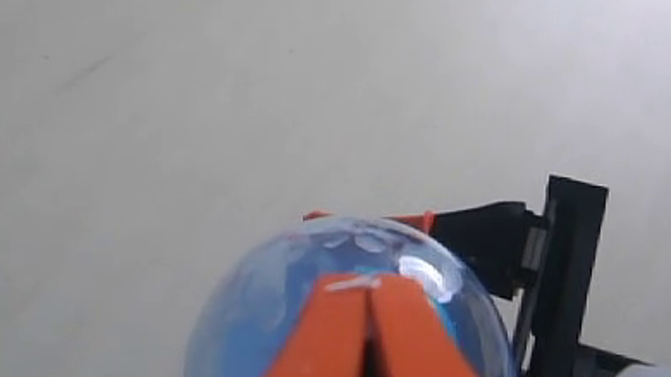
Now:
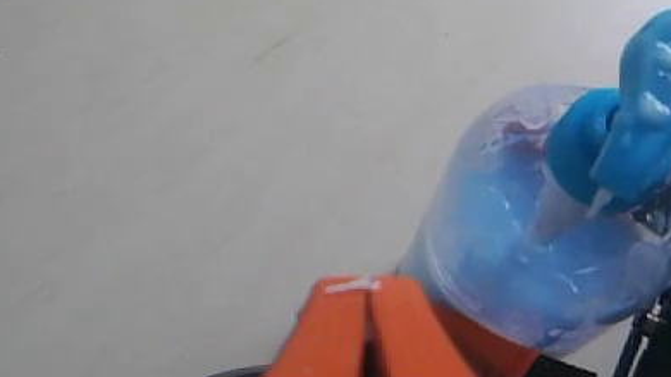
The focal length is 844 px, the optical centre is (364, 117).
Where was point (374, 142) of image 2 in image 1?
[208, 171]
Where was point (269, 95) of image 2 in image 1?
[84, 123]
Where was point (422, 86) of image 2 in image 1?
[263, 106]
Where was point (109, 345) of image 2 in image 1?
out of view
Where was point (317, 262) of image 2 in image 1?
[139, 317]
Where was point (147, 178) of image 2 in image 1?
out of view
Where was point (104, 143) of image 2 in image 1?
out of view
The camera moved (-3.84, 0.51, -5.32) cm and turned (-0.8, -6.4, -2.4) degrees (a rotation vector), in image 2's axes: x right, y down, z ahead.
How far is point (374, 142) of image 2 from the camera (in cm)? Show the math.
In image 1: (208, 171)
Lens distortion: small
Without the rotation = (208, 171) rotated by (0.8, 6.4, 2.4) degrees = (302, 154)
Parallax in x = 302 - 374 = -72 px
Pixels from centre = 302 - 364 = -62 px
Depth = (focal length × move right - pixels from centre × move ahead) / parallax = (844 × (-3.84) - (-62) × (-5.32)) / (-72) = (-3240.96 - 329.84) / (-72) = -3570.8 / (-72) = 49.6 cm
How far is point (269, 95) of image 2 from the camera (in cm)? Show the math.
In image 1: (84, 123)
Lens distortion: small
Without the rotation = (84, 123) rotated by (0.8, 6.4, 2.4) degrees = (186, 102)
Parallax in x = 186 - 269 = -83 px
Pixels from centre = 186 - 364 = -178 px
Depth = (focal length × move right - pixels from centre × move ahead) / parallax = (844 × (-3.84) - (-178) × (-5.32)) / (-83) = (-3240.96 - 946.96) / (-83) = -4187.92 / (-83) = 50.5 cm
